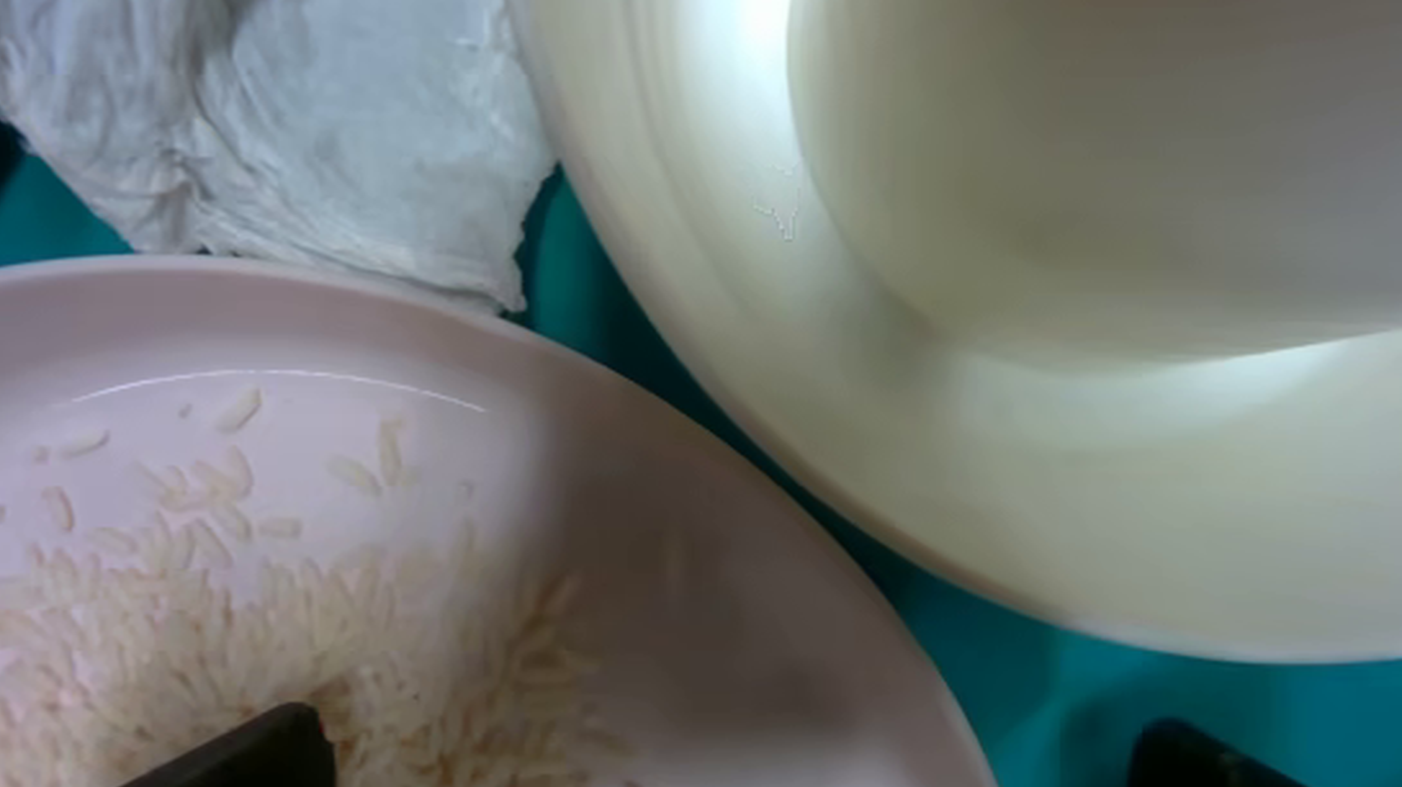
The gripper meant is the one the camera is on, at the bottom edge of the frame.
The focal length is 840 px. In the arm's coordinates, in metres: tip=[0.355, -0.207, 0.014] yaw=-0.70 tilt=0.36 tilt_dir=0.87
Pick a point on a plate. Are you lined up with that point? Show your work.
Plate: pixel (99, 361)
Going straight down, the gripper lands at: (724, 704)
Offset right in the picture ≈ -0.076 m
Offset up in the picture ≈ 0.043 m
Picture right, in the arm's axes = (cos(yaw), sin(yaw)) = (cos(-0.70), sin(-0.70)) = (0.765, -0.644)
Picture up, in the arm's axes = (-sin(yaw), cos(yaw)) = (0.644, 0.765)
Move = offset right × picture right + offset up × picture up = -0.076 × (0.765, -0.644) + 0.043 × (0.644, 0.765) = (-0.030, 0.082) m
Target = tip + move = (0.355, -0.207) + (-0.030, 0.082) = (0.325, -0.125) m
Distance to move = √((-0.030)² + 0.082²) = 0.087 m
Lined up (within 0.02 m)? 0.087 ≥ 0.02, so no
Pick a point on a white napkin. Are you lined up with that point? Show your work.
White napkin: pixel (276, 124)
Going straight down, the gripper lands at: (724, 704)
Offset right in the picture ≈ -0.049 m
Offset up in the picture ≈ 0.070 m
Picture right, in the arm's axes = (cos(yaw), sin(yaw)) = (cos(-0.70), sin(-0.70)) = (0.765, -0.644)
Picture up, in the arm's axes = (-sin(yaw), cos(yaw)) = (0.644, 0.765)
Move = offset right × picture right + offset up × picture up = -0.049 × (0.765, -0.644) + 0.070 × (0.644, 0.765) = (0.008, 0.085) m
Target = tip + move = (0.355, -0.207) + (0.008, 0.085) = (0.363, -0.122) m
Distance to move = √(0.008² + 0.085²) = 0.085 m
Lined up (within 0.02 m)? 0.085 ≥ 0.02, so no
